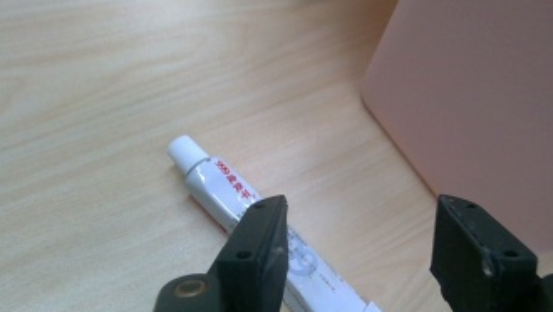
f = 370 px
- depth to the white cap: 17.1 centimeters
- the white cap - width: 1.3 centimeters
